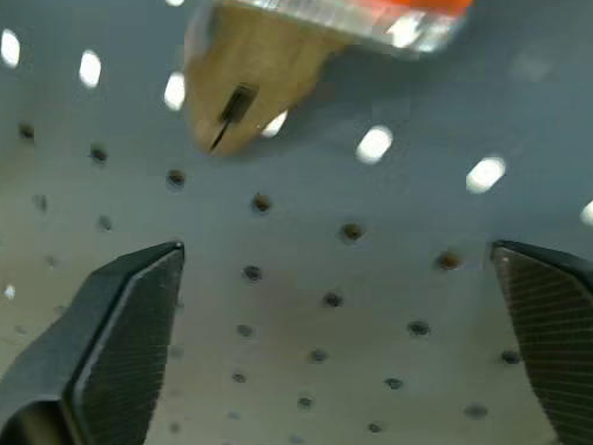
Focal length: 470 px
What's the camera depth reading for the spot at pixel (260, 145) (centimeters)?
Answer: 11.1 centimetres
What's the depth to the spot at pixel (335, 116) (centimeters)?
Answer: 10.3 centimetres
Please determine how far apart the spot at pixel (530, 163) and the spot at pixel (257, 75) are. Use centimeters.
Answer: 6.0 centimetres
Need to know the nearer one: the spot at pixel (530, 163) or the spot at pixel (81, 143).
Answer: the spot at pixel (530, 163)
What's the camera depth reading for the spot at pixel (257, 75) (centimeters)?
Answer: 9.2 centimetres
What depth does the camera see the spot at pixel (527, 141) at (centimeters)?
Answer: 9.6 centimetres
